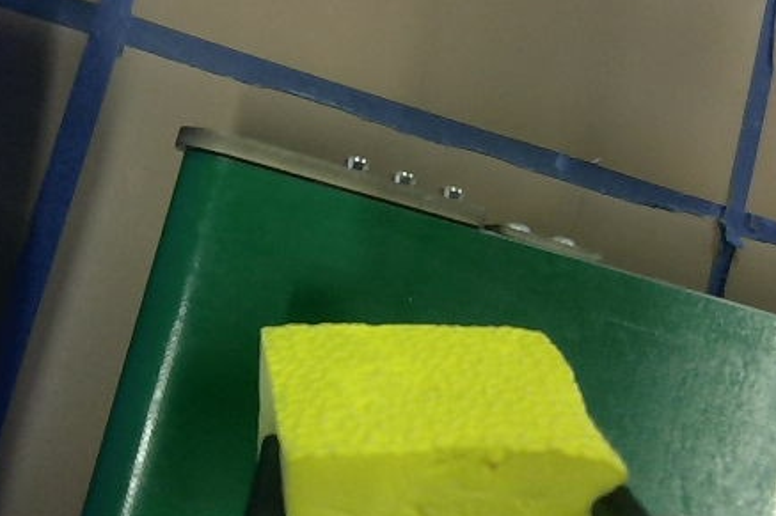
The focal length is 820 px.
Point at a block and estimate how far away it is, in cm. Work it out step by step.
Position in the image: (435, 469)
Opposite edges: (279, 466), (624, 466)
Size in pixels = 624 − 279 = 345 px
Real size ≈ 5.5 cm
Distance from the camera = focal length × real size / size in pixels = 820 × 5.5 / 345 = 13.1 cm
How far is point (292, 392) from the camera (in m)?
0.146
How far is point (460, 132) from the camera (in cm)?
29.2
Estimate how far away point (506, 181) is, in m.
0.295
